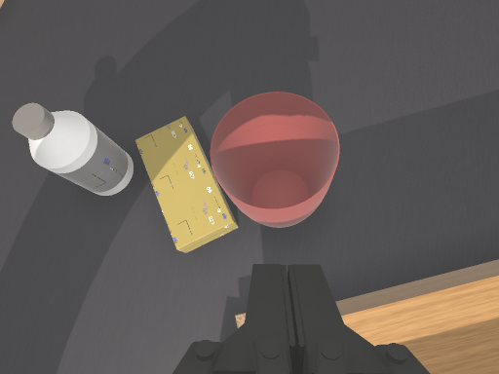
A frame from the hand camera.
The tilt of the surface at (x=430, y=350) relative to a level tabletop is 0°.
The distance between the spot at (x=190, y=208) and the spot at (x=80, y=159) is 11.7 centimeters.
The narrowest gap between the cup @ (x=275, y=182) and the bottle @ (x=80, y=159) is 13.8 centimeters.
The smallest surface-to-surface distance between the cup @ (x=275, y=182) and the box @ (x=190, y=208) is 1.7 centimeters.
